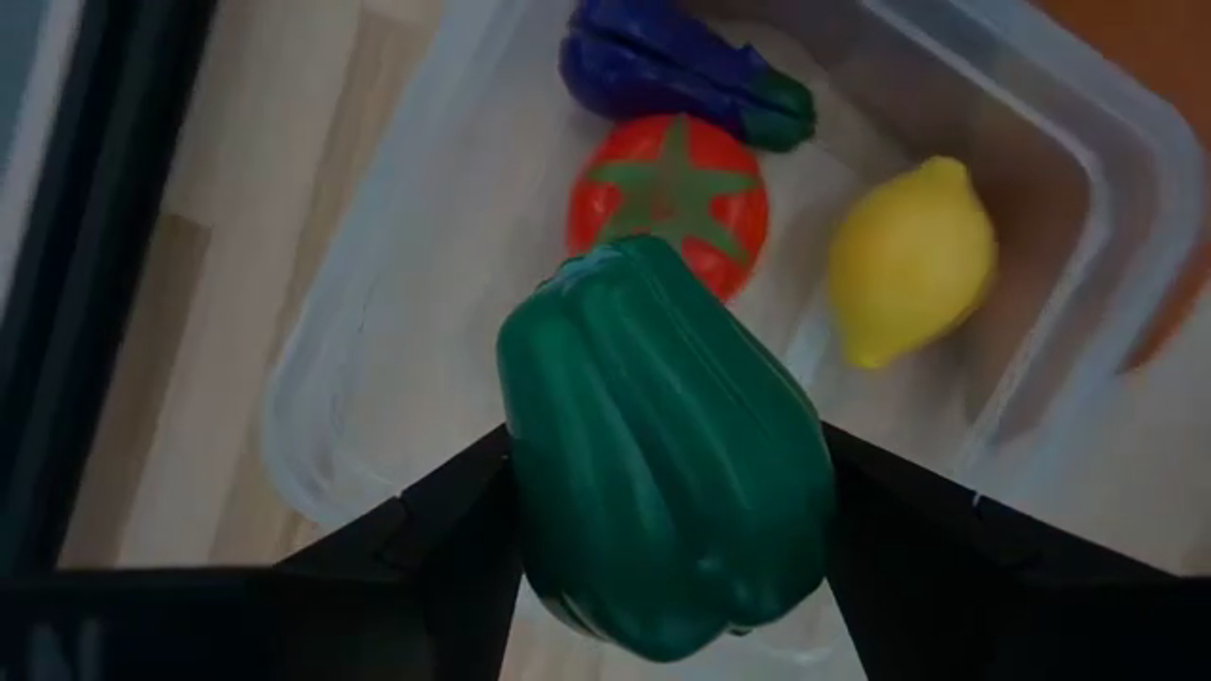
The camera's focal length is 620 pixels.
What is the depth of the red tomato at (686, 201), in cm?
14.9
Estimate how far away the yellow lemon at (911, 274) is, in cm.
17.5
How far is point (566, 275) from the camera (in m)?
0.076
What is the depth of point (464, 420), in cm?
19.6
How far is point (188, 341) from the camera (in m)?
0.182
